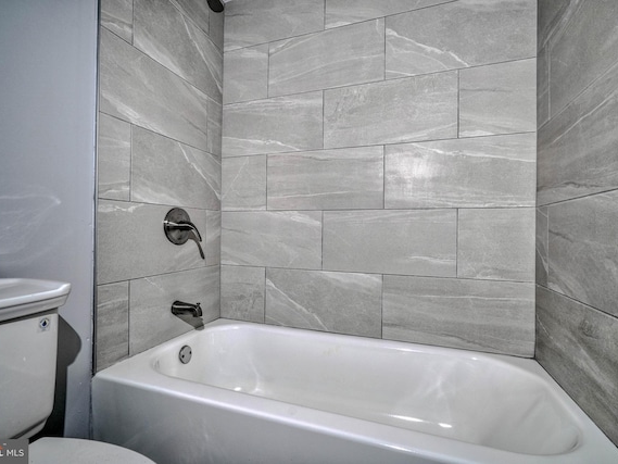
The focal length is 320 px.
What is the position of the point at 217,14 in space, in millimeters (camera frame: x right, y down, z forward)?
(-532, -1261, 1818)

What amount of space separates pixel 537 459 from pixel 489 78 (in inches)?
54.0

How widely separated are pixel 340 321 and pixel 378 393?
0.36 m

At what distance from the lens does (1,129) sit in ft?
2.92

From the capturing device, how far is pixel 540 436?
1.01 meters

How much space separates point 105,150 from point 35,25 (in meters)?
0.41

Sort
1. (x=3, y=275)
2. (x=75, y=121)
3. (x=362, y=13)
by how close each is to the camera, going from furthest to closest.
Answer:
1. (x=362, y=13)
2. (x=75, y=121)
3. (x=3, y=275)

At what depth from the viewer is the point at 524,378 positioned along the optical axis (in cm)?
121

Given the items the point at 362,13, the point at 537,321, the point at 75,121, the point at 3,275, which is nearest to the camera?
the point at 3,275

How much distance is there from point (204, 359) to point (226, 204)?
2.76 feet

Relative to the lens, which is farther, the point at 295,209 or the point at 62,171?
the point at 295,209

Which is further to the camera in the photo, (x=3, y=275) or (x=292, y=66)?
(x=292, y=66)

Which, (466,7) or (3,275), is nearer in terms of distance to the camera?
(3,275)

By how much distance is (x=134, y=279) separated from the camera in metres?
1.29

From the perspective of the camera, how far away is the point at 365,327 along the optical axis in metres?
1.57

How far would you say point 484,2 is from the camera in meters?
1.39

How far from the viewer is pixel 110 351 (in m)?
1.19

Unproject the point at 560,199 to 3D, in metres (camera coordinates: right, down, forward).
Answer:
(0.87, -0.11, 1.11)

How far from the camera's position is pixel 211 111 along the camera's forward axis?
1760mm

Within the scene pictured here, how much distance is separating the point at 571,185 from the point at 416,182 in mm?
571

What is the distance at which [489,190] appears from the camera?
1.39 m

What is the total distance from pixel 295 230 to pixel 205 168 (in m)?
0.60

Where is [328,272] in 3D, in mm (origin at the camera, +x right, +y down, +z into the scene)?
(99, 208, 1632)
